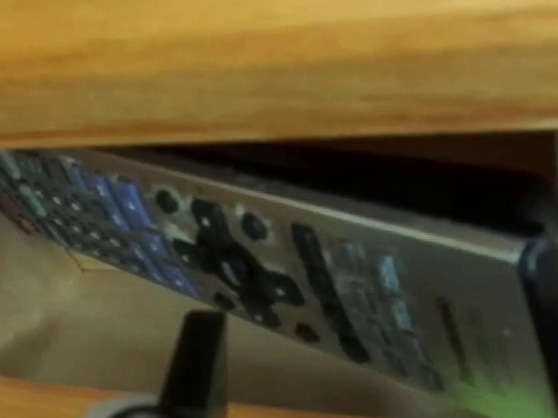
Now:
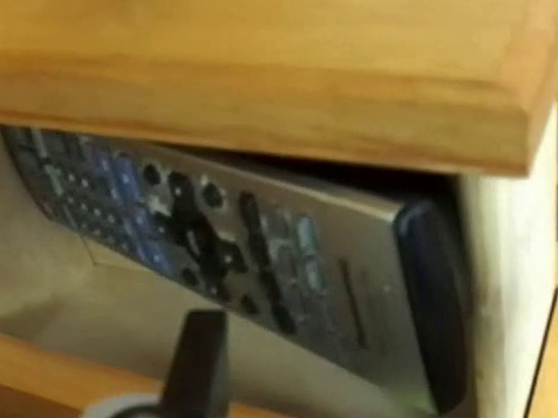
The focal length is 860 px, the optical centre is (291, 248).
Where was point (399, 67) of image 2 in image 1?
[481, 1]
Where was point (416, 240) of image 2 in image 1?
moved
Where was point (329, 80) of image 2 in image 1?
[391, 33]
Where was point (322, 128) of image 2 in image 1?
[387, 96]
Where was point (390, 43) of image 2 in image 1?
out of view
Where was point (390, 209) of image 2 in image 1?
moved
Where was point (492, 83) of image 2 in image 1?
out of view
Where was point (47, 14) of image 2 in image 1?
out of view
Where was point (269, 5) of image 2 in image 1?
out of view
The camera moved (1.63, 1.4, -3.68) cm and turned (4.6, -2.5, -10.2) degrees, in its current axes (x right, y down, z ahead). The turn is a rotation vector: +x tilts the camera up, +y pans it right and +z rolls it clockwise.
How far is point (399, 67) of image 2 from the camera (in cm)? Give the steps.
Same point in image 1: (481, 1)
Lens distortion: small
Without the rotation = (481, 1) rotated by (-4.6, 2.5, 10.2) degrees = (551, 112)
Disparity in x = 551 − 399 = 152 px
Pixels from centre = 551 − 291 = 260 px
Depth = (focal length × move right − pixels from centre × move ahead) ÷ disparity = (860 × 1.63 − 260 × (-3.68)) ÷ 152 = (1401.8 − (-956.8)) ÷ 152 = 2358.6 ÷ 152 = 15.5 cm
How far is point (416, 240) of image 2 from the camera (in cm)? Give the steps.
Same point in image 1: it moved, so can't triangulate
Estimated depth ≈ 16.8 cm
